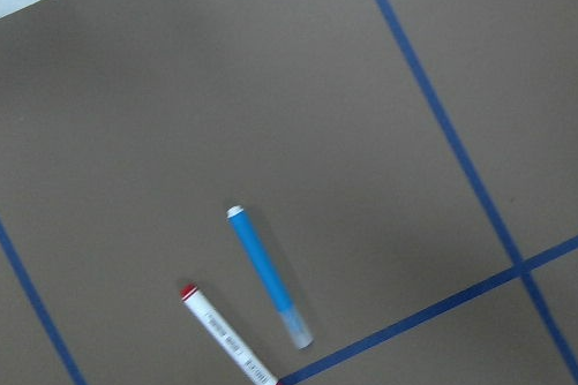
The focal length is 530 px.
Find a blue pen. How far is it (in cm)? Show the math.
Location: (294, 323)
Edges: (233, 206), (306, 346)
Size in the image = √((306 - 233)² + (346 - 206)²) = 158 px
Actual size ≈ 13.6 cm
Distance = focal length · actual size / size in the image = 530 · 13.6 / 158 = 45.6 cm
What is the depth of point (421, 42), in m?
0.46
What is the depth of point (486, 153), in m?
0.46
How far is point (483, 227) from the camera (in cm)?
45.6
